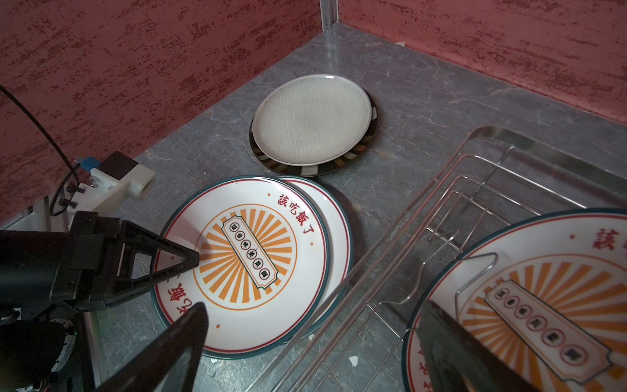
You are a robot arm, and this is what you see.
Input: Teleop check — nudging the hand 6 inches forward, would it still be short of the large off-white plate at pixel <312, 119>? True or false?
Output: True
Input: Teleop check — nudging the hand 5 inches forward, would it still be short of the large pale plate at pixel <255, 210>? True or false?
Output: True
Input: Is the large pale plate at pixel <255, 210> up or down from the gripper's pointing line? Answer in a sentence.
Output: It's down.
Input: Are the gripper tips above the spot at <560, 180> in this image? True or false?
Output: False.
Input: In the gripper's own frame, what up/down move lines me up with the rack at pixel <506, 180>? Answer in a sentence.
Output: You'd move 1.4 inches down.
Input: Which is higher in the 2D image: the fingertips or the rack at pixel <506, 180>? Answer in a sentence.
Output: In the 2D image, the rack at pixel <506, 180> appears higher than the fingertips.
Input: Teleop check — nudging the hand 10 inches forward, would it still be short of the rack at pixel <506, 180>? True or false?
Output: False
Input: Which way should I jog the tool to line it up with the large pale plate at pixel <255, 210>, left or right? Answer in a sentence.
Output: Pretty sure it's left.
